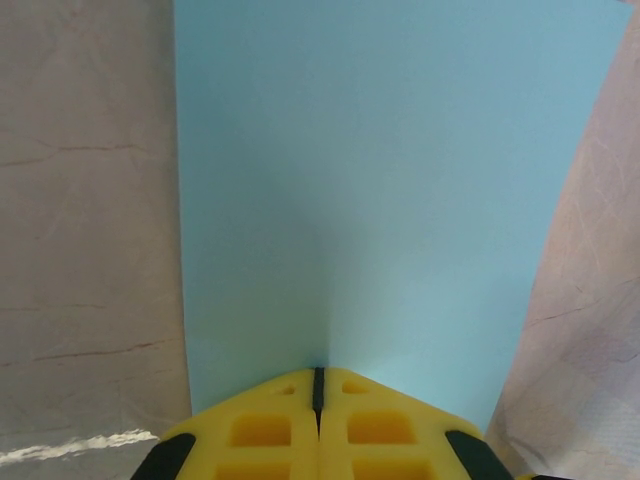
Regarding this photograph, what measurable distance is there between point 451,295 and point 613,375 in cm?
14.3

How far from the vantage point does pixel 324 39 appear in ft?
0.202

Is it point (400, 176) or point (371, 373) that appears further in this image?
point (371, 373)

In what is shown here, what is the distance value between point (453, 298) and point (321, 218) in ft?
0.164

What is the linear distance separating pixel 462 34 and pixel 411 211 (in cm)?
3.5

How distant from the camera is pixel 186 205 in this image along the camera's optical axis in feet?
0.205

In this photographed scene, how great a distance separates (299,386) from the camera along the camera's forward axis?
0.261ft

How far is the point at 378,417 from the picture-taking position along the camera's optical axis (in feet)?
0.233

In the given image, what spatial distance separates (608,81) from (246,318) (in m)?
0.105

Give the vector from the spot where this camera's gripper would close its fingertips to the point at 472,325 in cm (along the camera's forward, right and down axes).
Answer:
(2.1, 4.5, -1.1)

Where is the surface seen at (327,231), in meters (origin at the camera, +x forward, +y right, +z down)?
(0.077, 0.003, -0.002)

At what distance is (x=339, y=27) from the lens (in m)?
0.062

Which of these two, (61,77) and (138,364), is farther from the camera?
(138,364)

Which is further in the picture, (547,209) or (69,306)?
(547,209)

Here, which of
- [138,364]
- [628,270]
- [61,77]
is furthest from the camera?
[628,270]

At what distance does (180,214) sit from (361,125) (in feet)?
0.116

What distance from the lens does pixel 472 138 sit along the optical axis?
0.277ft

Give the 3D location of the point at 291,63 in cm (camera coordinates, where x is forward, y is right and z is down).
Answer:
(6.1, -0.4, -2.8)

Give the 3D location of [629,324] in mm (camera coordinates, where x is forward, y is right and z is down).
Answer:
(168, 137, 36)

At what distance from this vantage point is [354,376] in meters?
0.083

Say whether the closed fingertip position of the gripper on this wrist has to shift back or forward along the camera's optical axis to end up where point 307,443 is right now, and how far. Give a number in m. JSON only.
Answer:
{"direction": "back", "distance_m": 0.032}

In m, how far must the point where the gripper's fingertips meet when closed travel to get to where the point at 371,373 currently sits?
0.016

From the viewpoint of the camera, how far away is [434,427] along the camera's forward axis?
0.064m

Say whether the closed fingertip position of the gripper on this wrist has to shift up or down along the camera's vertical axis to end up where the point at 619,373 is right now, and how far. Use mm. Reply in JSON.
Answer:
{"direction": "down", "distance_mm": 29}

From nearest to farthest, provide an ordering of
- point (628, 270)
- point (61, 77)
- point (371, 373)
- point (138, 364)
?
1. point (61, 77)
2. point (138, 364)
3. point (371, 373)
4. point (628, 270)

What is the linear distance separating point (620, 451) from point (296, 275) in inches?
11.33

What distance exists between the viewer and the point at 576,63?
0.089 metres
